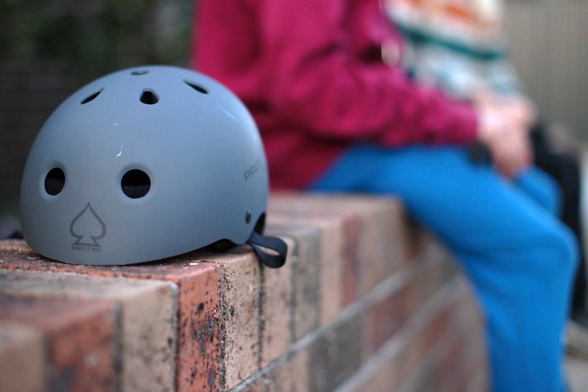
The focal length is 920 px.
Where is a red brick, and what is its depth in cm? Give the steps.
Position in the image: (239, 318)
Opposite edges: (238, 383), (242, 252)
Apparent size = √((242 − 238)² + (383 − 252)²) = 131 px
Actual size ≈ 12.1 cm
Distance = focal length × actual size ÷ apparent size = 920 × 12.1 ÷ 131 = 85.0 cm
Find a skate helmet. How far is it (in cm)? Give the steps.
Position in the image: (145, 172)
Opposite edges: (22, 186), (264, 159)
Apparent size = √((264 − 22)² + (186 − 159)²) = 244 px
Actual size ≈ 21.8 cm
Distance = focal length × actual size ÷ apparent size = 920 × 21.8 ÷ 244 = 82.2 cm
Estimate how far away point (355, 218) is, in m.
1.15
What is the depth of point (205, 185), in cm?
83.0
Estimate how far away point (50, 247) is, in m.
0.82
